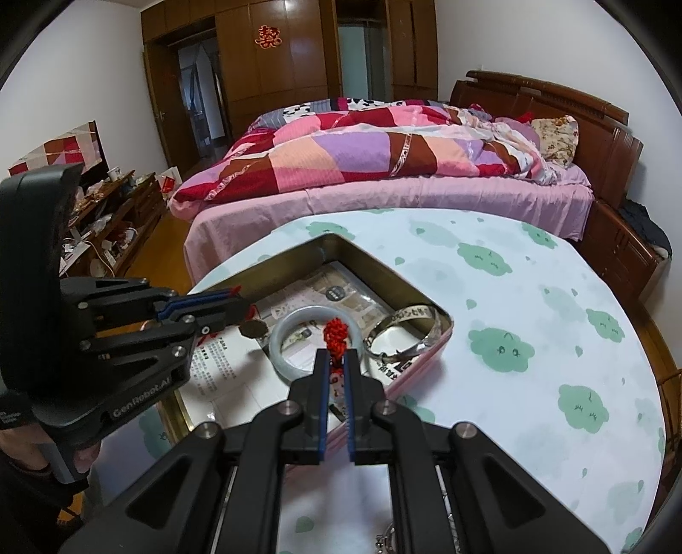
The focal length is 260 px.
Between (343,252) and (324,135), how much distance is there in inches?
29.68

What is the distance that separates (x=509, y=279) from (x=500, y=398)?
0.467ft

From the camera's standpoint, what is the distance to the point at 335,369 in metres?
0.119

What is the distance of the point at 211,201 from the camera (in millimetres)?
764

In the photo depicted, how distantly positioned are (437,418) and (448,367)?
0.045 m

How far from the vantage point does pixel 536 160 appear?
802 mm

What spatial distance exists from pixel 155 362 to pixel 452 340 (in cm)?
21.5

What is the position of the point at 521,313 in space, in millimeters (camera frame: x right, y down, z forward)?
(188, 22, 211)

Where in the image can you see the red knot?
(336, 335)

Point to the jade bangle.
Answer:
[290, 328]

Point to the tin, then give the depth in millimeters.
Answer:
[324, 247], 258 millimeters

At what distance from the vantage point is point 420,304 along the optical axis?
196 millimetres

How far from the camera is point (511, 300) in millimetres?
224

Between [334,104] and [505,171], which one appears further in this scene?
[334,104]

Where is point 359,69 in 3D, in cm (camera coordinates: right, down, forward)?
(38.0, -320.4, 275.7)

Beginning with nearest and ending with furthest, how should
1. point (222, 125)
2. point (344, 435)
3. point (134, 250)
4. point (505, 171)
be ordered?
point (344, 435) < point (505, 171) < point (134, 250) < point (222, 125)

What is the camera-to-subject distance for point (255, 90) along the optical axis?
7.530ft

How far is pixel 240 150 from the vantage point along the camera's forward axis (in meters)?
1.053

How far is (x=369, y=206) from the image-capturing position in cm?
78.9

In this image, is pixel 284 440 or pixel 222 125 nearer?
pixel 284 440
